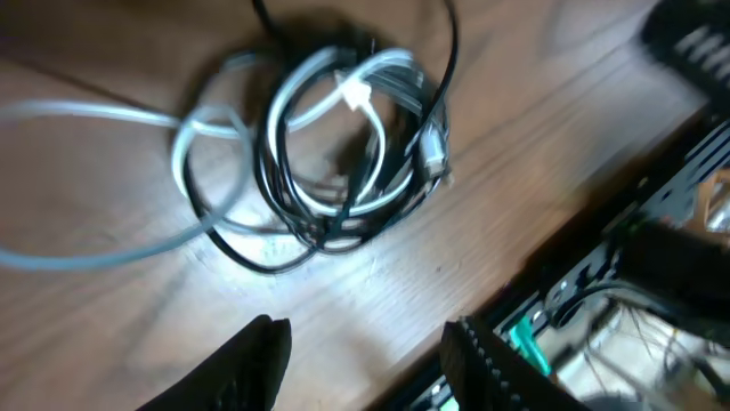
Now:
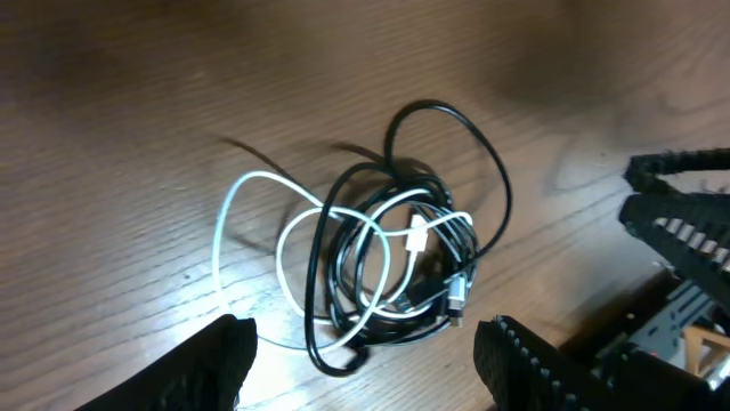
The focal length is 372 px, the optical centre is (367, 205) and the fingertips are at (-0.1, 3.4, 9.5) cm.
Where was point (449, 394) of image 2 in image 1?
[446, 293]
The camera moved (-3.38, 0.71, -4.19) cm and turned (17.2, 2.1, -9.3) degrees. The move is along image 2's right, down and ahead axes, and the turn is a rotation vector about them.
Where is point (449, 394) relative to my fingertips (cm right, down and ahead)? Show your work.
In image 1: (446, 293)
Lens distortion: small
Corrected for the turn = (446, 293) rotated by (-17.2, -2.1, 9.3) degrees = (414, 435)
Parallax in y = 435 - 394 = 41 px
Pixels from centre = 435 - 205 = 230 px
Depth = (focal length × move down - pixels from centre × move ahead) / parallax = (372 × 0.71 - 230 × (-4.19)) / 41 = (264.12 - (-963.7)) / 41 = 1227.82 / 41 = 29.9 cm
Right of the camera = (x - centre x) × depth / focal length = (449 - 367) × 29.9 / 372 = 6.6 cm
Down from the camera = (y - centre y) × depth / focal length = (394 - 205) × 29.9 / 372 = 15.2 cm
From the fingertips = (right, down, depth) - fingertips = (6.6, 15.2, 29.9) - (-0.1, 3.4, 9.5) = (6.7, 11.8, 20.4) cm
Between the fingers? no
